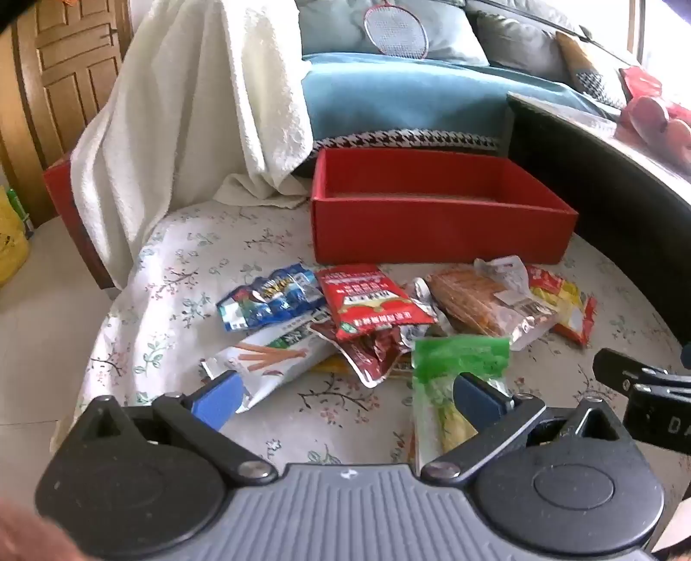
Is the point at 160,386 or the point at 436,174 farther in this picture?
the point at 436,174

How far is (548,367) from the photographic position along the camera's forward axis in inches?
8.77

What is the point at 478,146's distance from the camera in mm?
451

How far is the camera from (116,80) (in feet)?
0.89

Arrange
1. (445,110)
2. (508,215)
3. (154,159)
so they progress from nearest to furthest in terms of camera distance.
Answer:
(508,215)
(154,159)
(445,110)

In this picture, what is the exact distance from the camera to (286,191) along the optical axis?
1.304 ft

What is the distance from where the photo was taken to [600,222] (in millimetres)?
323

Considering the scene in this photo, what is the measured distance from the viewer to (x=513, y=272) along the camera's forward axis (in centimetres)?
27.6

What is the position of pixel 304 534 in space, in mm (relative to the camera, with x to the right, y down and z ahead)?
(-7, 40, 42)

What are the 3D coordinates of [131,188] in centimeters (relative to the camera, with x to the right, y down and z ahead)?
(-30.8, -15.6, 36.1)

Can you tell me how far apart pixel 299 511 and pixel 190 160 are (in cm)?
44.7

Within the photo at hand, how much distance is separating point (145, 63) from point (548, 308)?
535 mm

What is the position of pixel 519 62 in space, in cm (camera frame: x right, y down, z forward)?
(67.7, -92.7, 87.0)

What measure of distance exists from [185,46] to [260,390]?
39.2 cm

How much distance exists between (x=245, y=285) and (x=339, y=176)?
22.5cm

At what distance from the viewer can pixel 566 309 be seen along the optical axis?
246mm

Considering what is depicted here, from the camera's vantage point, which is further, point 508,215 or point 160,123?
point 160,123

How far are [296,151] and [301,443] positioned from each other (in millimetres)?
326

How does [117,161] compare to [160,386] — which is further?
[117,161]

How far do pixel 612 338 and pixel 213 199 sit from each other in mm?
534

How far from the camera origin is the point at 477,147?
45.1 cm

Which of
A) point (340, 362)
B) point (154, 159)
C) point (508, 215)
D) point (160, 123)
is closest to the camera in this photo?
point (340, 362)

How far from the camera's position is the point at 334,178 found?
0.42 m
